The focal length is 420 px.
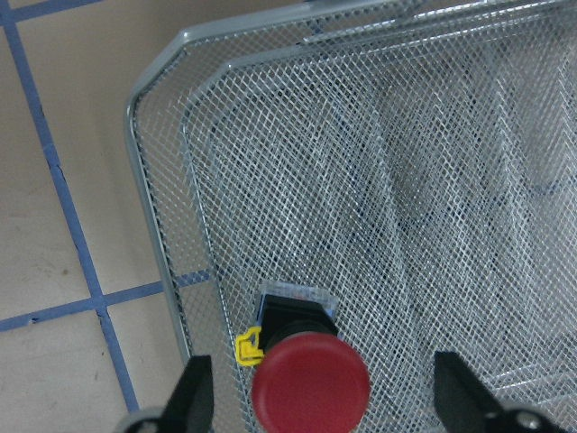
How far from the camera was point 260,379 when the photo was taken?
0.187 m

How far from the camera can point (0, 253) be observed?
13.61 inches

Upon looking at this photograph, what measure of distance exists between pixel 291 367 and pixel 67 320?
26.0cm

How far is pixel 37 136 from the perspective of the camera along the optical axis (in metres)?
0.335

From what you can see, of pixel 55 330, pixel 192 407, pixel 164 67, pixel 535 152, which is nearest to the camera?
pixel 192 407

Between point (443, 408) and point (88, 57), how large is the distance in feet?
1.121

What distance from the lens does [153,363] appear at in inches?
14.41

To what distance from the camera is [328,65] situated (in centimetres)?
27.4

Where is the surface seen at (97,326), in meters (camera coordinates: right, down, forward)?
(-0.169, 0.097, 0.359)

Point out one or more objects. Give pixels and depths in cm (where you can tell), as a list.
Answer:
- shelf (379,171): 27.8 cm
- button (311,382)

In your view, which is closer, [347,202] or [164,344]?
[347,202]

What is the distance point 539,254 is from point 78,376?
1.249ft

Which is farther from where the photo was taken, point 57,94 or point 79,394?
point 79,394

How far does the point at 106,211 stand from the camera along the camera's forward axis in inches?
13.61

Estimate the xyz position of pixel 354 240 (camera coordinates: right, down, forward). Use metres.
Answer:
(0.041, 0.018, 0.281)

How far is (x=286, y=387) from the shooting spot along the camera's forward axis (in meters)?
0.183

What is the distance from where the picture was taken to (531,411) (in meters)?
0.107
